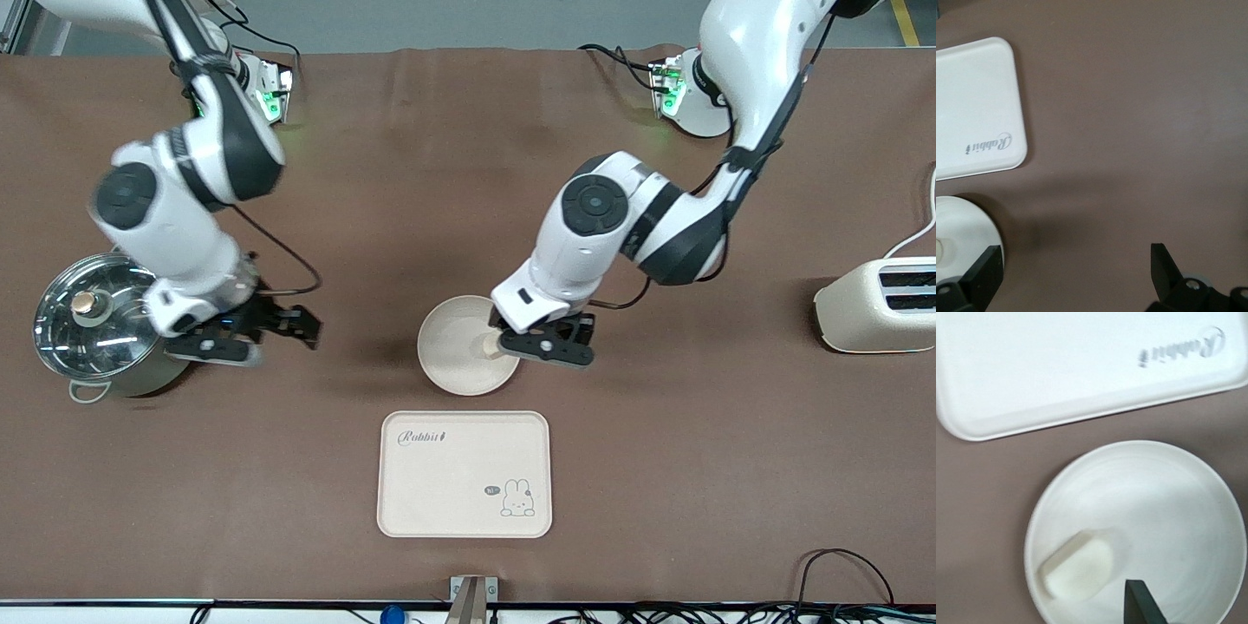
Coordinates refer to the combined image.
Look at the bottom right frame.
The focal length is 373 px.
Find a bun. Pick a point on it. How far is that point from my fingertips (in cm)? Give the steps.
Where the fingertips would meet: pixel (1016, 601), depth ≈ 16.4 cm
Bun: pixel (1079, 564), depth ≈ 31.1 cm
Forward = object depth − fingertip depth = 31.1 − 16.4 = 14.7 cm
Right of the fingertips ≈ 4.4 cm
Down from the fingertips ≈ 2.5 cm
Total distance = √(forward² + right² + down²) = √(14.7² + 4.4² + 2.5²) = 15.5 cm
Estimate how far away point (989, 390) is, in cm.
33.5
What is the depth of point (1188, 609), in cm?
34.9
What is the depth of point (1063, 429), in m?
0.346
